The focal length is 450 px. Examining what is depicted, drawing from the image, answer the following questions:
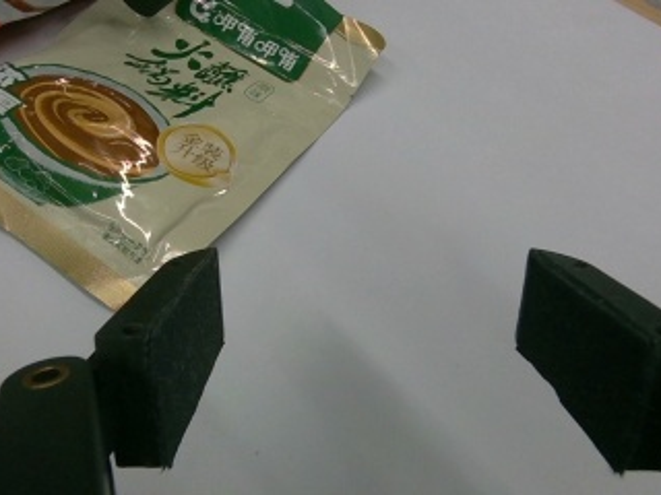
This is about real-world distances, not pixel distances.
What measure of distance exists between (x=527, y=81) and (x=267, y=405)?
230mm

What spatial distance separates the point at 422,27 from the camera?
269 mm

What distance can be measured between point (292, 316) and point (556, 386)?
0.086 m

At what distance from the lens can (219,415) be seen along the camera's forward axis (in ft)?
0.432

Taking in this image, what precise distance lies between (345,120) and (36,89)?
4.90 inches

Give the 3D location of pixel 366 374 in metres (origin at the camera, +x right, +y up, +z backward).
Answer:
(0.012, -0.041, -0.146)

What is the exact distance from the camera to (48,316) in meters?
0.138

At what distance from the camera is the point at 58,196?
0.150 m

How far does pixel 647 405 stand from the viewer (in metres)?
0.068

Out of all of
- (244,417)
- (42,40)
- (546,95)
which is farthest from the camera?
(546,95)

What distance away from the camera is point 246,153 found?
0.180m

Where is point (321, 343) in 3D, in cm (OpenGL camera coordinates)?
(-0.3, -3.2, -14.9)

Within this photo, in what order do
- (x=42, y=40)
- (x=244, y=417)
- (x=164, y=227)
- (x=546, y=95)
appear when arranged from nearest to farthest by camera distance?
(x=244, y=417) → (x=164, y=227) → (x=42, y=40) → (x=546, y=95)

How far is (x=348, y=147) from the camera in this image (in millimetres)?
201

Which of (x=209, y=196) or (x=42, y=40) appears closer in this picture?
(x=209, y=196)

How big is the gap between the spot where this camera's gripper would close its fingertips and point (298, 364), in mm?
48

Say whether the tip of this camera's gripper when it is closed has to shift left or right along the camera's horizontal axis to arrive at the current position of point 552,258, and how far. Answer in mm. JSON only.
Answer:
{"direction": "right", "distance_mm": 36}

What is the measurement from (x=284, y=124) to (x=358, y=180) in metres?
0.041

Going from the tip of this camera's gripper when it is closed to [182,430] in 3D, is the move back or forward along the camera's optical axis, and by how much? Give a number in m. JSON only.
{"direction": "back", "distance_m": 0.039}

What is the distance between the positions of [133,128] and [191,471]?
4.68 inches

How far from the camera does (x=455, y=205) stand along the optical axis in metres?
0.193

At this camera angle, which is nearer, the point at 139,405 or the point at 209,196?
the point at 139,405

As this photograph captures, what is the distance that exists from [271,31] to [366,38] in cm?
4.7

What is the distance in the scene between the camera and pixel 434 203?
0.629ft

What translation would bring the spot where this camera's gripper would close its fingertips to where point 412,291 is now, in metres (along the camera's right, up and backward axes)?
(0.021, -0.010, -0.054)

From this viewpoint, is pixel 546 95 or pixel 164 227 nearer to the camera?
pixel 164 227

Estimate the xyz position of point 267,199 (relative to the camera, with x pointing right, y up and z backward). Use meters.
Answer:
(-0.025, 0.019, -0.177)
